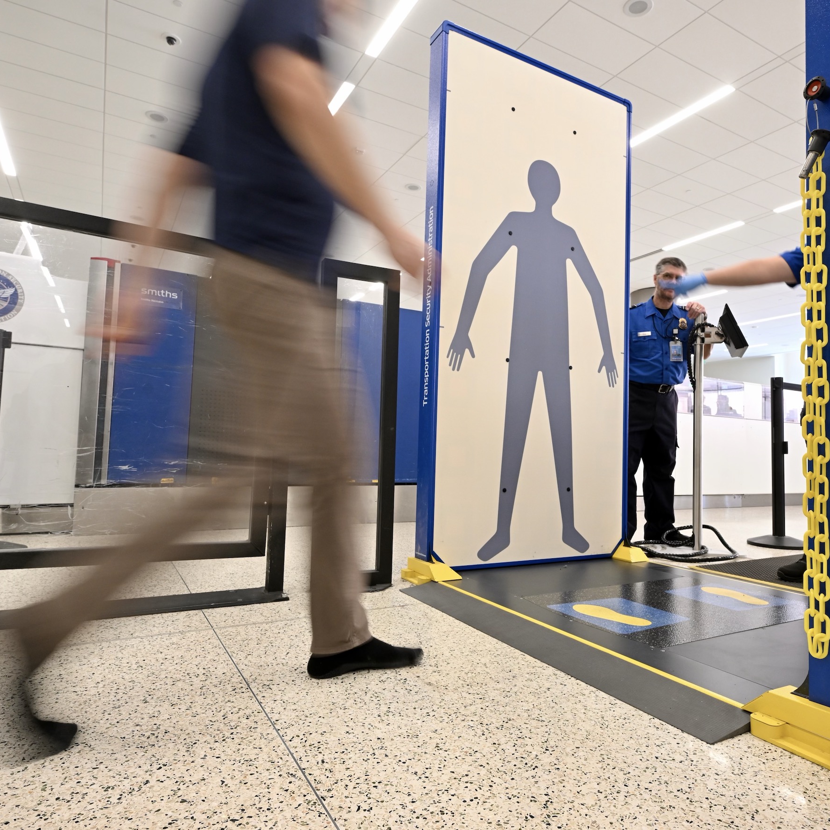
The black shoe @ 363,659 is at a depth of 176 centimetres.
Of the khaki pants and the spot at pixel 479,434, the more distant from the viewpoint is the spot at pixel 479,434.
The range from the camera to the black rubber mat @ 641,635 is 214 centimetres.
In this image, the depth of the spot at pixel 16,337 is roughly 266 centimetres.
